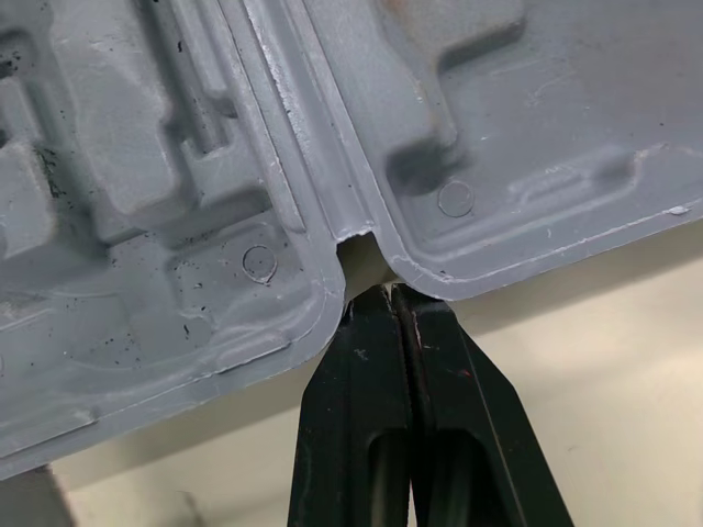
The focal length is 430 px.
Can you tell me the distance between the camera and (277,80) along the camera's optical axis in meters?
0.085

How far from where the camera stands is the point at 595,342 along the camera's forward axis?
0.099 metres

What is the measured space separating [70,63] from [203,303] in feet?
0.193

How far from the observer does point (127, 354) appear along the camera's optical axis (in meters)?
0.102

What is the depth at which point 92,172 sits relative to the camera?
0.296 feet

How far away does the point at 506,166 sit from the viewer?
96mm

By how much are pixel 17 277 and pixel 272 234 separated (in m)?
0.060

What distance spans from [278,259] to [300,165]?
0.024m

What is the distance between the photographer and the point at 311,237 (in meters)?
0.083

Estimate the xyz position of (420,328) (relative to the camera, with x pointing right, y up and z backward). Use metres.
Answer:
(0.011, -0.011, -0.075)

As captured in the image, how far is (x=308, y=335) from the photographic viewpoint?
0.084 m

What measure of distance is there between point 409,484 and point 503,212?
0.059 metres

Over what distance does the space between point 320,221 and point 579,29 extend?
7.3 centimetres

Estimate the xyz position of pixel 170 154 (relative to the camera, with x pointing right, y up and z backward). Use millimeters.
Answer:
(-39, 23, -89)

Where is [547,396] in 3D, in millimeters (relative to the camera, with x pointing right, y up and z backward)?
(45, -31, -101)

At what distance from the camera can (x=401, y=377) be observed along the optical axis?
0.066 meters

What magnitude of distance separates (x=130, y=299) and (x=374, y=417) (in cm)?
7.3

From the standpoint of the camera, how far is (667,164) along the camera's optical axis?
8.7 cm

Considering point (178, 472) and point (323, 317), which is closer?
point (323, 317)
